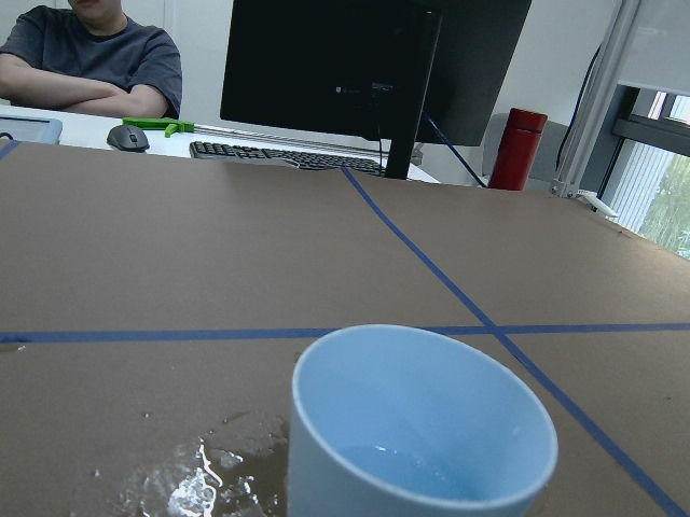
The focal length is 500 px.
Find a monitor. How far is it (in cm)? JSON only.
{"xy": [367, 64], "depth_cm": 79.5}
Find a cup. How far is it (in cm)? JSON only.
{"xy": [422, 431], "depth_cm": 18.5}
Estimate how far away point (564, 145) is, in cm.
80.2
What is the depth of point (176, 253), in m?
0.392
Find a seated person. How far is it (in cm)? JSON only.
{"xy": [91, 59], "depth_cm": 137.6}
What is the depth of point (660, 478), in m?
0.258
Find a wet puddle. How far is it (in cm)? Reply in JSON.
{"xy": [194, 485], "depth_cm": 20.4}
